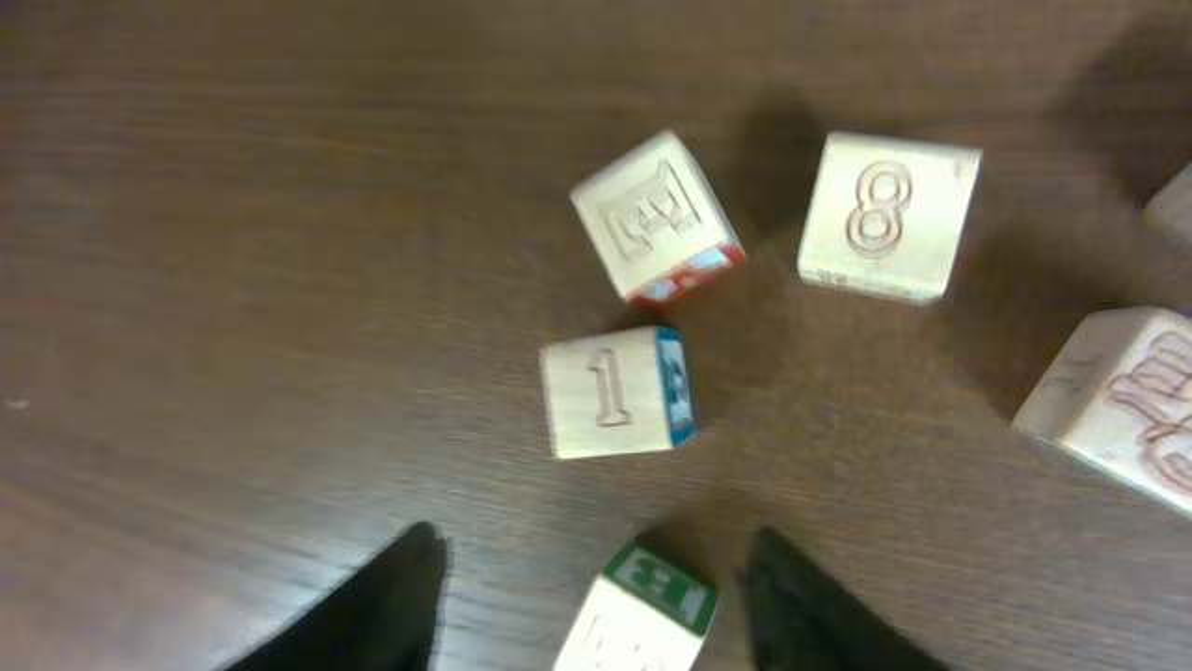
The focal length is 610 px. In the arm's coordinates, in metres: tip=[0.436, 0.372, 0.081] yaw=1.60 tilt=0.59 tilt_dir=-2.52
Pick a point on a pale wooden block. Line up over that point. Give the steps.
Pale wooden block: pixel (891, 194)
Where the gripper would land: (695, 471)
Offset right in the picture ≈ 0.049 m
Offset up in the picture ≈ 0.067 m
Picture right, in the arm's axes = (cos(yaw), sin(yaw)) = (cos(1.60), sin(1.60)) = (-0.029, 1.000)
Picture up, in the arm's axes = (-sin(yaw), cos(yaw)) = (-1.000, -0.029)
Move = offset right × picture right + offset up × picture up = 0.049 × (-0.029, 1.000) + 0.067 × (-1.000, -0.029) = (-0.068, 0.047) m
New position = tip + move = (0.436, 0.372) + (-0.068, 0.047) = (0.368, 0.419) m
Length of the move = √((-0.068)² + 0.047²) = 0.083 m
Lined up to begin with (within 0.02 m)? 0.083 ≥ 0.02, so no
